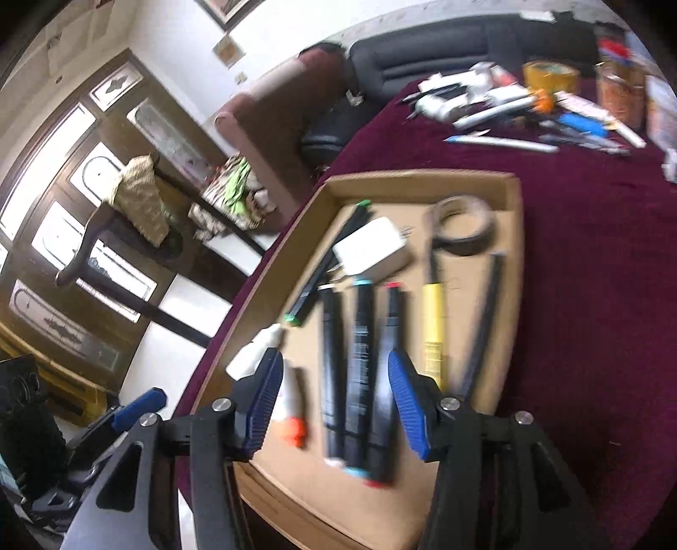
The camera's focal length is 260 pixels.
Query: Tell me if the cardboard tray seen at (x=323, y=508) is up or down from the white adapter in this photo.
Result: down
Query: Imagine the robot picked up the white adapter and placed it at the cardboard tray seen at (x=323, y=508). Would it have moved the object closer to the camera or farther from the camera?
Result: closer
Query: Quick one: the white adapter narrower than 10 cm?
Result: yes
